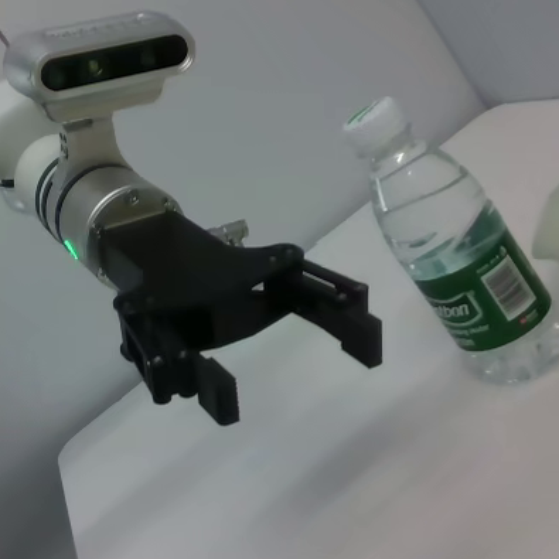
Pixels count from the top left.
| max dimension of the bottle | 17.8 cm |
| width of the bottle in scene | 5.9 cm |
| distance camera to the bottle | 46.9 cm |
